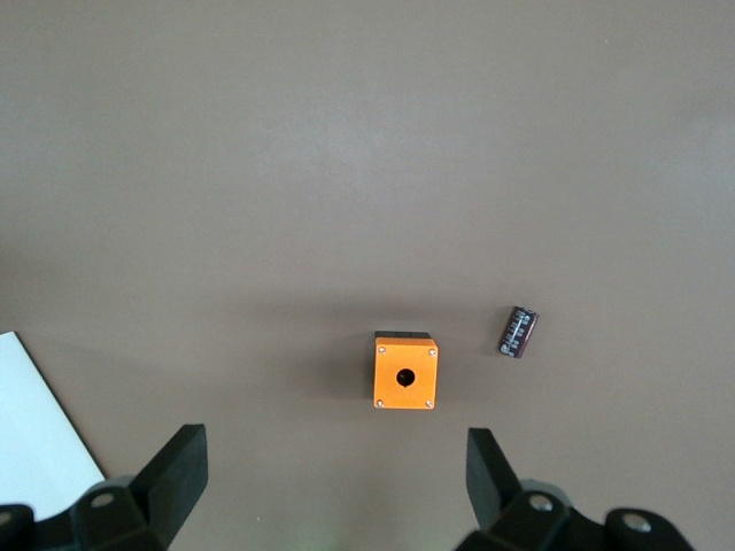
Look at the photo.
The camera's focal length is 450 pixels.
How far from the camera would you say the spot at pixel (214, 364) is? It's roughly 57.6cm from the lens.
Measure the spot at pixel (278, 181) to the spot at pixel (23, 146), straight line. 30.7cm
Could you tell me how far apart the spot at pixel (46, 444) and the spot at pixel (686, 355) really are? roughly 82.3cm
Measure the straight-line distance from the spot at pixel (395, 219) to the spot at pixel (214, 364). I get 29.9cm.
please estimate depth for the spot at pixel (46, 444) 53.1cm.
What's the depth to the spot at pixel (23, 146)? About 52.9cm from the camera.
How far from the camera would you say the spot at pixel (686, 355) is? 59.1cm, roughly.
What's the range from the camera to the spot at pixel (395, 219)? It's about 55.3cm away.
